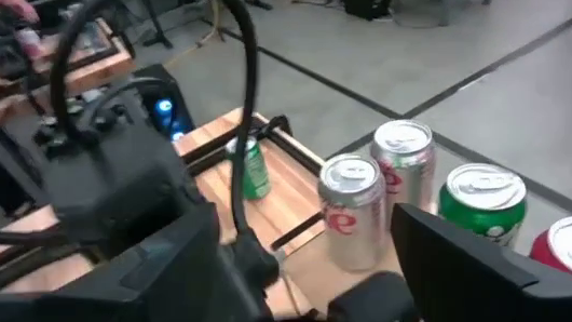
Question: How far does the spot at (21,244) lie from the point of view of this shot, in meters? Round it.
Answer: Roughly 0.67 m

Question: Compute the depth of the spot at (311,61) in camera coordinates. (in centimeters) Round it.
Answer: Roughly 295 cm

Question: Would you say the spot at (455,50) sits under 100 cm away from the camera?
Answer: No

